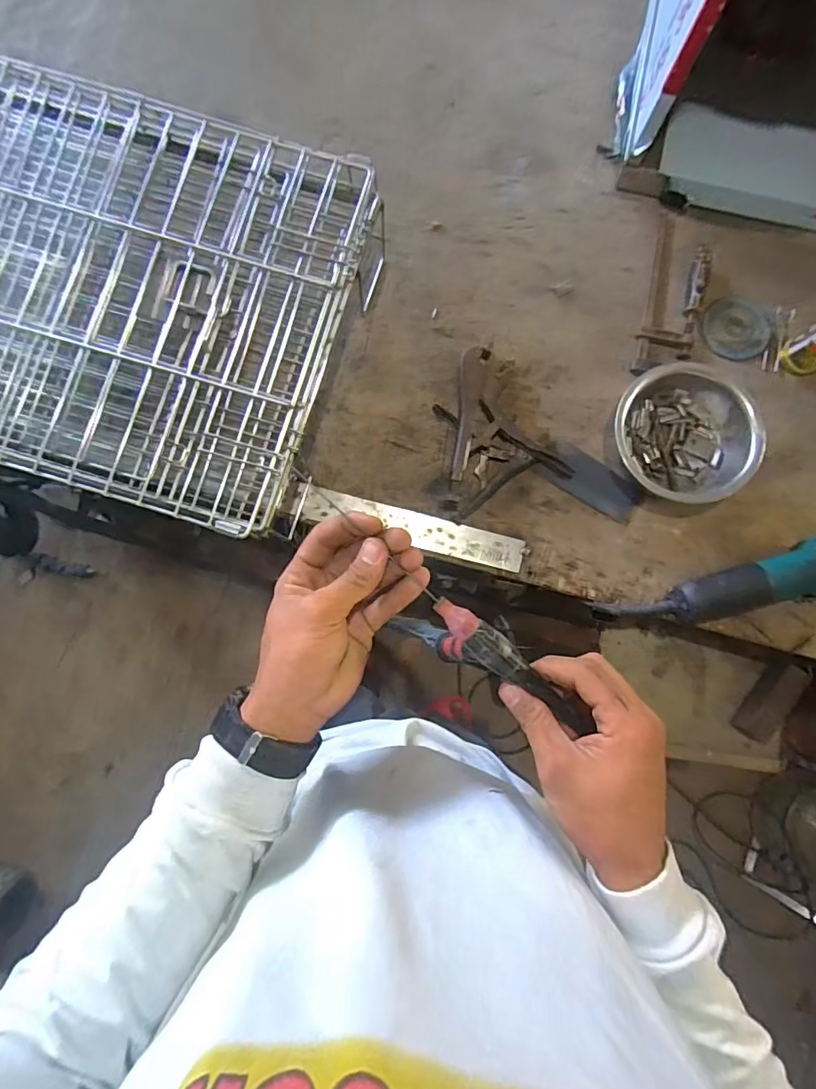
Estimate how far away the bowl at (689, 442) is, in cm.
67.0
